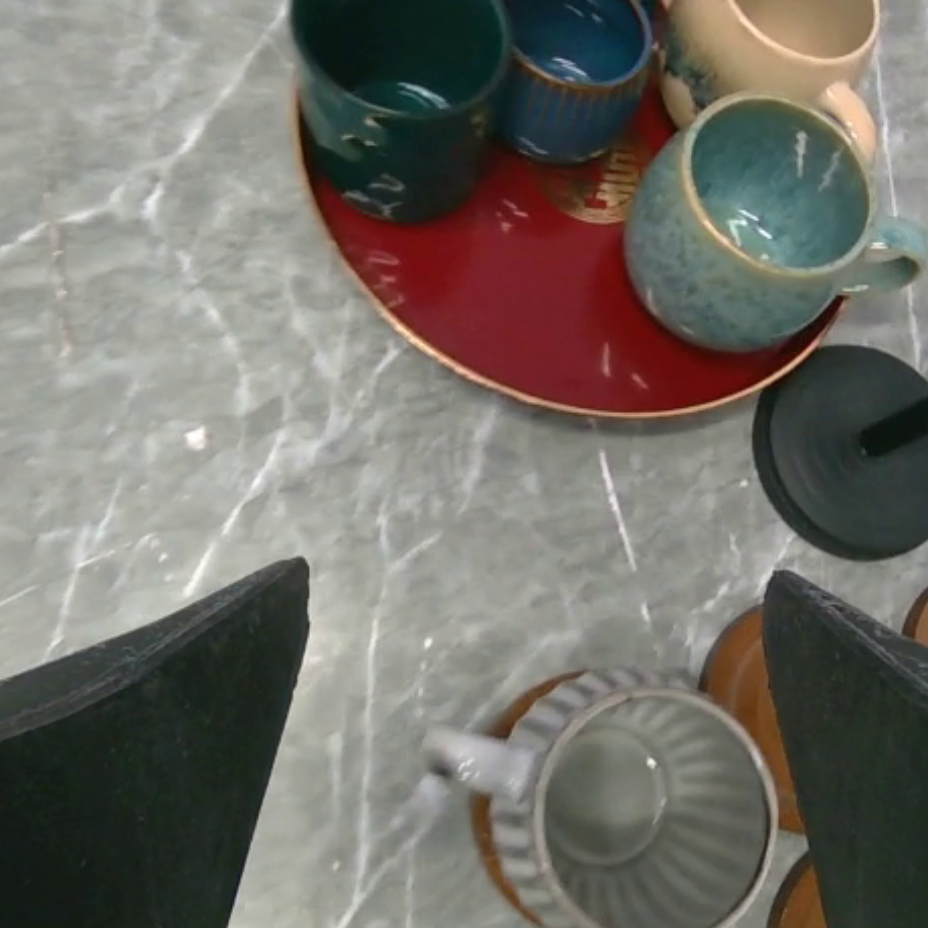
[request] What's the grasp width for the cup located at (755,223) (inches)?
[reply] Roughly 4.5 in
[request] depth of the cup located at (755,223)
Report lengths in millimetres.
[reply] Roughly 397 mm
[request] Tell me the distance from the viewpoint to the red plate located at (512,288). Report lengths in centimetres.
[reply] Roughly 39.1 cm
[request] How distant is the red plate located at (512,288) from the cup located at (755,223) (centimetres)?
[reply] Roughly 12.7 cm
